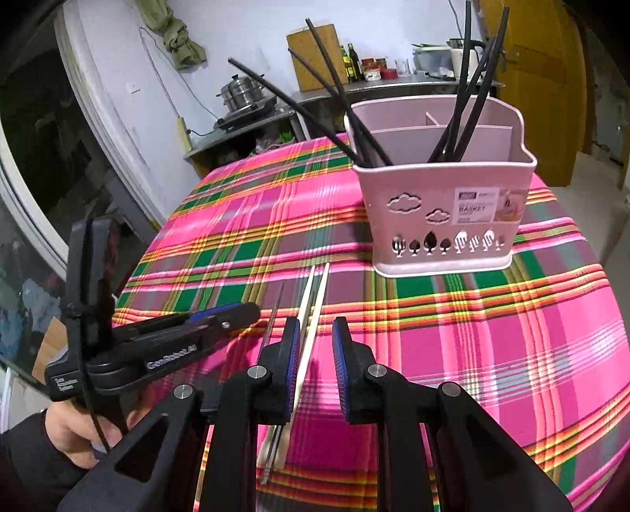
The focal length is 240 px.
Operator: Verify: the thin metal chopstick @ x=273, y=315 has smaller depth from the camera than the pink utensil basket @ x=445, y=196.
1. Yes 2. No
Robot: 2
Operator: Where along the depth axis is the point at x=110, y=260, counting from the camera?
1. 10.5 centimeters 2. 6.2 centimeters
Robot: 1
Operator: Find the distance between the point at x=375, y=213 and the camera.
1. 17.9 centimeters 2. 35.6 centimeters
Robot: 1
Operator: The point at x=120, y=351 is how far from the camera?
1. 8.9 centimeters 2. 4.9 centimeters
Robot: 1
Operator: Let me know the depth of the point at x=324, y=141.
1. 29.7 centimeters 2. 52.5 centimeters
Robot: 2
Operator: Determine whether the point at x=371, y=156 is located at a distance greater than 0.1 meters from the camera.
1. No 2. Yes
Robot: 2
